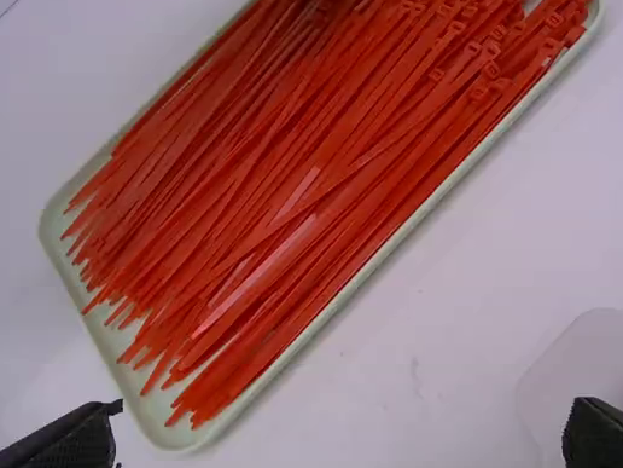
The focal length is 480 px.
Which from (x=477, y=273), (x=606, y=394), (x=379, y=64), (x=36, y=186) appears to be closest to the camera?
(x=606, y=394)

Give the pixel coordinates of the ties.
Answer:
(315, 163)

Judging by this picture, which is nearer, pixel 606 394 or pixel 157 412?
pixel 606 394

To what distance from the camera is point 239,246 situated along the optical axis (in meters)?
0.301

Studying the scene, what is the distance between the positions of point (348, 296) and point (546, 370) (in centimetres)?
11.3

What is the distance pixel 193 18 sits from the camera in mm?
458

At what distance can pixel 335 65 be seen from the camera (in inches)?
13.00

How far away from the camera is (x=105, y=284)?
0.341 m

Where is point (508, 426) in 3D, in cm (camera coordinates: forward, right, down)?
(20.5, 8.9, 8.7)

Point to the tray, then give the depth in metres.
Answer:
(181, 432), 0.269 metres

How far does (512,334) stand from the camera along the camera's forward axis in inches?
8.74

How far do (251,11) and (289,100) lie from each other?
0.124m

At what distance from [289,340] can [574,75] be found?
0.225 m

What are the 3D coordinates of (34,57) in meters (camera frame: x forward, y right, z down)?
(0.558, -0.312, -0.198)

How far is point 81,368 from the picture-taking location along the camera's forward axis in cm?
32.5

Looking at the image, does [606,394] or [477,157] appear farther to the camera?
[477,157]

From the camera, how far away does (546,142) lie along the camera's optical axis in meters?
0.259

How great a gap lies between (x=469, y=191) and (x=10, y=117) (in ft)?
1.599

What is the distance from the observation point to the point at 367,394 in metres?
0.238
